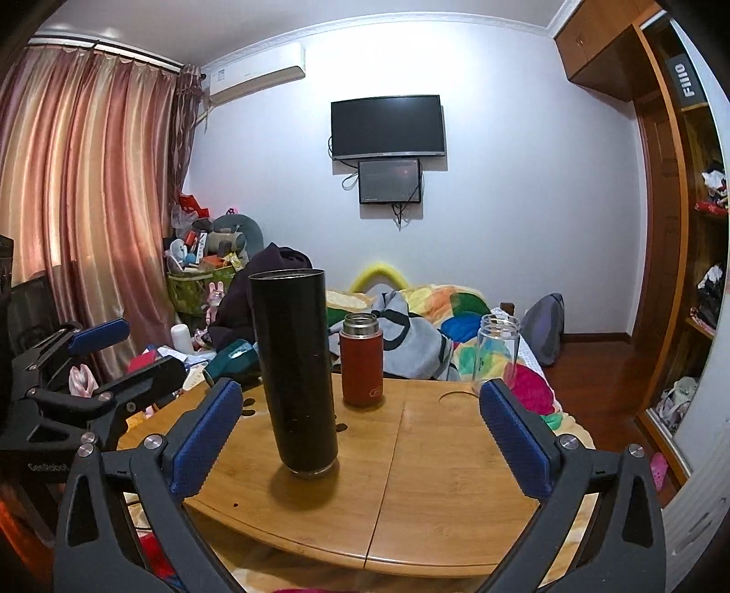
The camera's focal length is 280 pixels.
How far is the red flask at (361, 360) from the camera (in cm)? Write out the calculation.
Real span ≈ 5.9 cm
Edge pixels: (340, 360), (383, 360)
Apparent span = 383 - 340 = 43 px
Distance = focal length · real span / apparent span = 280 · 5.9 / 43 = 38.4 cm
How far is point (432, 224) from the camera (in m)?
1.74
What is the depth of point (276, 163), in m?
1.83
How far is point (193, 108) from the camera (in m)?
1.70
